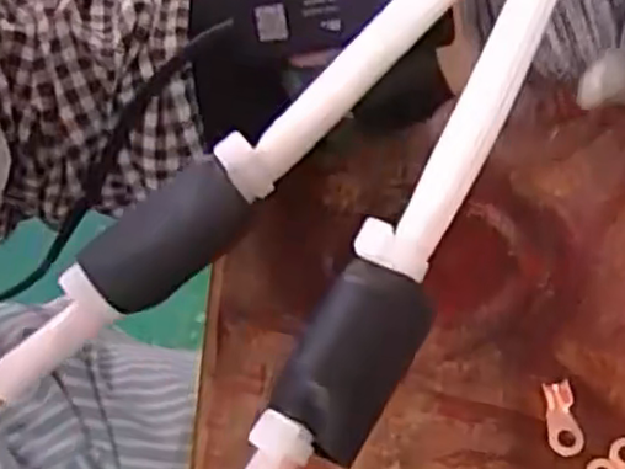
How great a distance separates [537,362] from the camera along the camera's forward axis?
1.017 ft

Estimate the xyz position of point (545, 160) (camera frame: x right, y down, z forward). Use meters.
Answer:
(0.096, -0.030, 0.358)

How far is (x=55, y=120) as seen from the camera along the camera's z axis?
0.318 metres

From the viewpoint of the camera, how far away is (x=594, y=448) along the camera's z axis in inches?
11.54

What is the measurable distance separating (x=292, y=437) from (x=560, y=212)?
0.234 metres

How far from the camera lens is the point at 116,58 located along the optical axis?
30.6cm

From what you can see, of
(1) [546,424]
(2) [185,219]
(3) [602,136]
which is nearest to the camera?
(2) [185,219]

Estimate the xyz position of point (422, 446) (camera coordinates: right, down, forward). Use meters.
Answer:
(0.038, 0.073, 0.296)

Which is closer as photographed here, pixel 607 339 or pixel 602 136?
pixel 607 339

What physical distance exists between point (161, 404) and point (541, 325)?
8.03 inches

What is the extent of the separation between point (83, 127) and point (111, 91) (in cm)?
1.9

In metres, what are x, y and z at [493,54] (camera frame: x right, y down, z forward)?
(0.033, -0.033, 0.160)

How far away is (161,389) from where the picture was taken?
44.3cm

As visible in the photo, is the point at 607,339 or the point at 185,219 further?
the point at 607,339

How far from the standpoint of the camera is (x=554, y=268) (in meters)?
0.329

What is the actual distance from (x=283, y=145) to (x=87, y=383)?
0.293 metres

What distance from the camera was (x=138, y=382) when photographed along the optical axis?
448 mm

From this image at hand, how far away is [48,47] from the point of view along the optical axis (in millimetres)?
319

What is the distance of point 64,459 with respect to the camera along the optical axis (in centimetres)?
40.2

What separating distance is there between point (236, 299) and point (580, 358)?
0.418ft

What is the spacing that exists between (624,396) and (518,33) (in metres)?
0.184

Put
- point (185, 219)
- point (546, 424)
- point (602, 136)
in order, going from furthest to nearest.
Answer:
point (602, 136), point (546, 424), point (185, 219)
